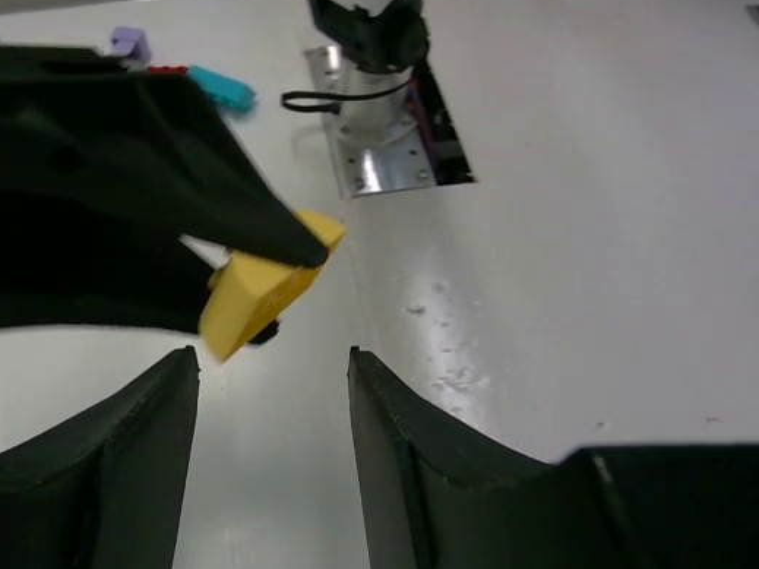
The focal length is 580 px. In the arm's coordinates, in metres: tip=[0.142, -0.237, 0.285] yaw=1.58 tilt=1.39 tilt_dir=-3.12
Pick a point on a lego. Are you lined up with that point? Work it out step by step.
Lego: pixel (258, 293)
Going straight down, the gripper lands at: (316, 523)
Gap right in the picture ≈ -0.004 m
Gap up in the picture ≈ 0.023 m
Picture right, in the arm's axes = (cos(yaw), sin(yaw)) = (cos(1.58), sin(1.58)) = (-0.009, 1.000)
Picture up, in the arm's axes = (-sin(yaw), cos(yaw)) = (-1.000, -0.009)
Move = gap right * picture right + gap up * picture up = -0.004 * (-0.009, 1.000) + 0.023 * (-1.000, -0.009) = (-0.023, -0.004) m
Target = tip + move = (0.142, -0.237) + (-0.023, -0.004) = (0.119, -0.241) m
Distance to move = sqrt((-0.023)^2 + (-0.004)^2) = 0.023 m
Lined up (within 0.02 m)? 0.023 >= 0.02, so no
